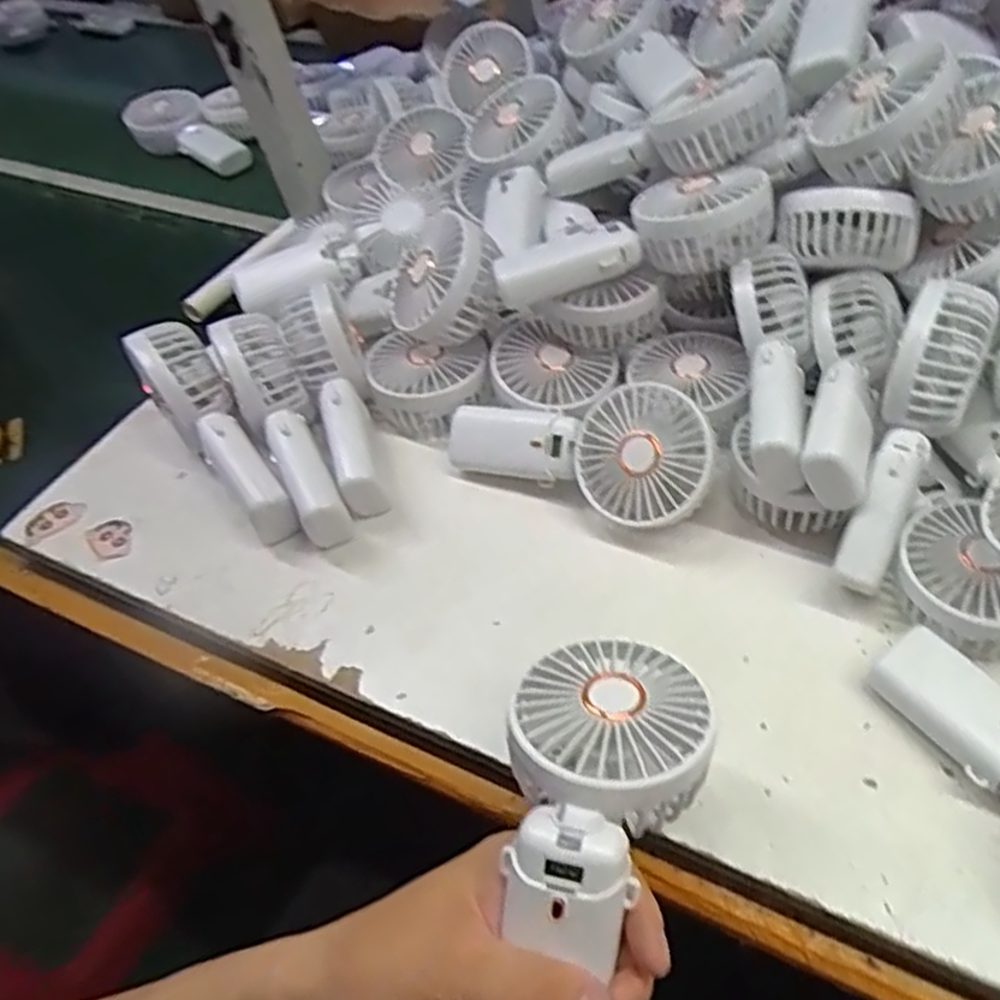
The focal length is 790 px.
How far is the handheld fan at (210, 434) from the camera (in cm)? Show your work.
Endpoints: (151, 325), (273, 544)
Actual size ≈ 16.5 cm
Apparent size = √((273 − 151)² + (544 − 325)²) = 251 px
Depth = focal length × actual size / apparent size = 790 × 16.5 / 251 = 51.9 cm
